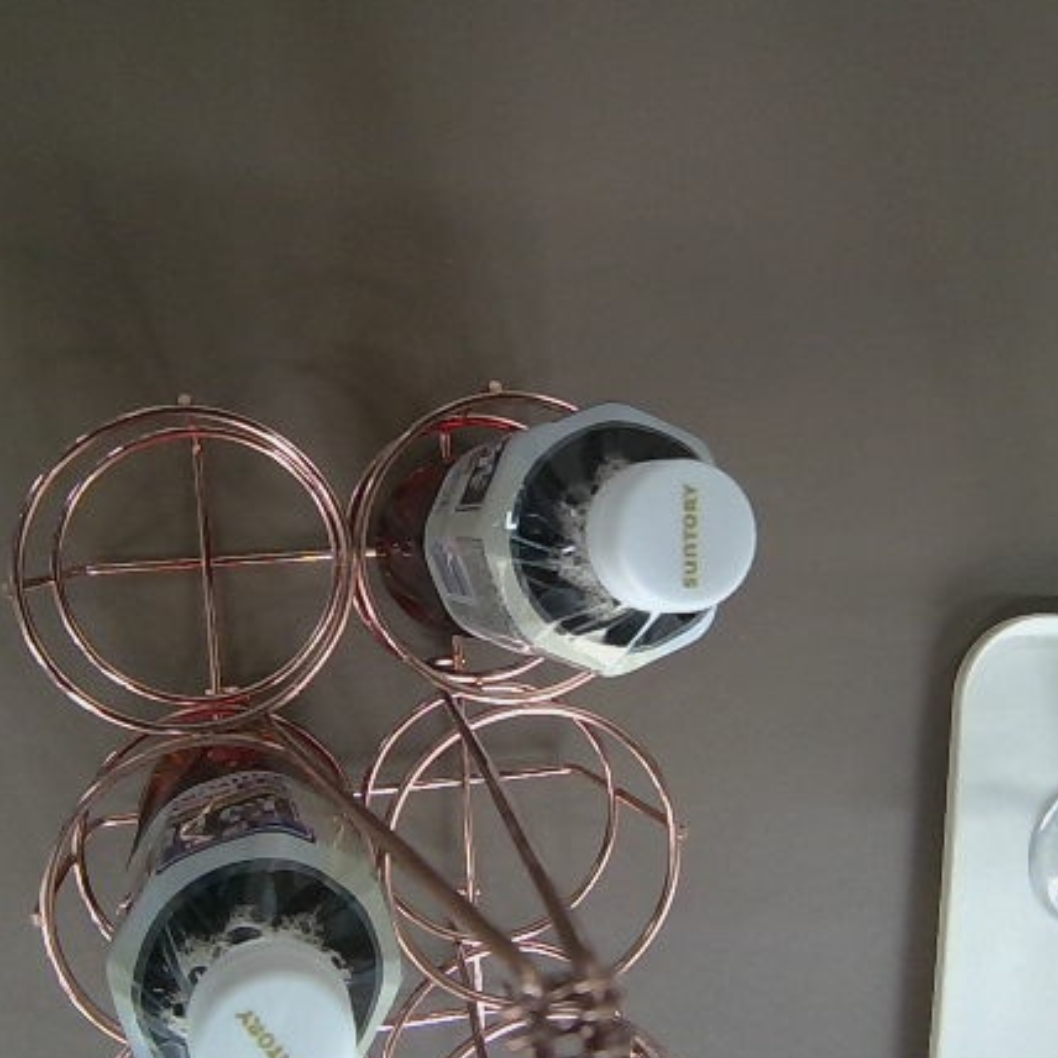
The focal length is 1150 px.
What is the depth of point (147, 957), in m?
0.244
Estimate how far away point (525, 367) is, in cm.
43.2
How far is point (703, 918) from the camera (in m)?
0.462
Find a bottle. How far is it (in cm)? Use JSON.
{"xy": [250, 965], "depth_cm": 21.7}
